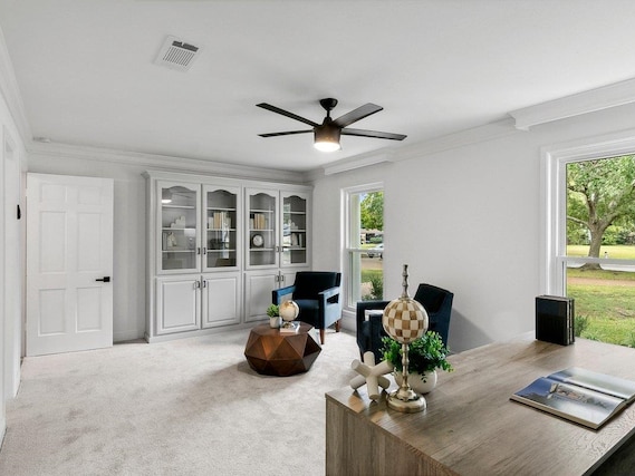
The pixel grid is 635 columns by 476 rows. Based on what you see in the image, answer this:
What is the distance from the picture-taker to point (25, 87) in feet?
9.27

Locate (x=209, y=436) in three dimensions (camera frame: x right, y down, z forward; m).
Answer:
(-0.70, 1.29, 2.54)

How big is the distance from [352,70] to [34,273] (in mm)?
4006

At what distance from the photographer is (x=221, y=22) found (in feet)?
6.37

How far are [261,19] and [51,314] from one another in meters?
4.10

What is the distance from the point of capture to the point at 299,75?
254 cm

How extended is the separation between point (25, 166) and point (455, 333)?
4943 millimetres

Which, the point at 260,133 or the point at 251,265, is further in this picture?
the point at 251,265

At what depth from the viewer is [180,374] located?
146 inches

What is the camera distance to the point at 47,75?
2.60m

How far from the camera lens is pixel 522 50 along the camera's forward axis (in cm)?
218

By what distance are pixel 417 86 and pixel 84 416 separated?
11.1ft

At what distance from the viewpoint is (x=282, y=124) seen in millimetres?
3608

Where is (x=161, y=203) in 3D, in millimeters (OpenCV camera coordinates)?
(-1973, -438, 4940)

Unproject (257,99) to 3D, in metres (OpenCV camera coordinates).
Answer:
(-0.46, -1.07, 3.00)

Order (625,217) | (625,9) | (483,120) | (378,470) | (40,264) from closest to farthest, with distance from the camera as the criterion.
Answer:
(378,470) → (625,9) → (625,217) → (483,120) → (40,264)

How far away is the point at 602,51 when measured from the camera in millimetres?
2173

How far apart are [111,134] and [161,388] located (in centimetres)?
260

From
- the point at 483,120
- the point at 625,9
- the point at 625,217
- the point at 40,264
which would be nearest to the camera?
the point at 625,9

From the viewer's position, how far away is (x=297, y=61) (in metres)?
2.35

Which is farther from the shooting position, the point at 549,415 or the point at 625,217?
the point at 625,217

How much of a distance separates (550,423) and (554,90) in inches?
96.8
